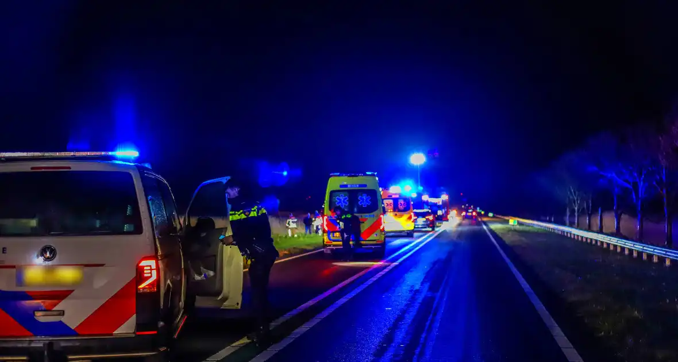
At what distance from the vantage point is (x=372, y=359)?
23.9 ft

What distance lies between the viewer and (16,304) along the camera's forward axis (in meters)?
5.35

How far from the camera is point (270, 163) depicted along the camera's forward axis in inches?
2817

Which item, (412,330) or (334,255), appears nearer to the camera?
(412,330)

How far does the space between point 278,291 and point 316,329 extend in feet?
14.0

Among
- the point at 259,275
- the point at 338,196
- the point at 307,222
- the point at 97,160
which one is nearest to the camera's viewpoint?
the point at 97,160

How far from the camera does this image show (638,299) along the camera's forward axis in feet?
39.9

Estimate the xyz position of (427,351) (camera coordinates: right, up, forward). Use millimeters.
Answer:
(1029, -1987, 7691)

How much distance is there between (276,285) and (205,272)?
21.8 feet

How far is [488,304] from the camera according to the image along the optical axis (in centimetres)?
1153

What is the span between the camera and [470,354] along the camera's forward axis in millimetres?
7562

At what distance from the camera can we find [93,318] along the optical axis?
17.9 ft

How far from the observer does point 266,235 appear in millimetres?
8234

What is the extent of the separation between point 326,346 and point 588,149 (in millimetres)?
42355

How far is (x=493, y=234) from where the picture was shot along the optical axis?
42.1m

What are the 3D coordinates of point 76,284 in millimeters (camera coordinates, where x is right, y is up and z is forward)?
(-2174, -855, 5465)

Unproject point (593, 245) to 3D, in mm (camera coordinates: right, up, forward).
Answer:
(11634, -2958, 30172)

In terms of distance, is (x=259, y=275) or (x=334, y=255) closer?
(x=259, y=275)

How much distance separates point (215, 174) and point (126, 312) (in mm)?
53545

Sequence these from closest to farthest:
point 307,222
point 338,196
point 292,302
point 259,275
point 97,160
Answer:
1. point 97,160
2. point 259,275
3. point 292,302
4. point 338,196
5. point 307,222

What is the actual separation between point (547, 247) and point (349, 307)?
18.7m

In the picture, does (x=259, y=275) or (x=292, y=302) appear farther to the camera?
(x=292, y=302)

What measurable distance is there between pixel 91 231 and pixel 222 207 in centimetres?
711
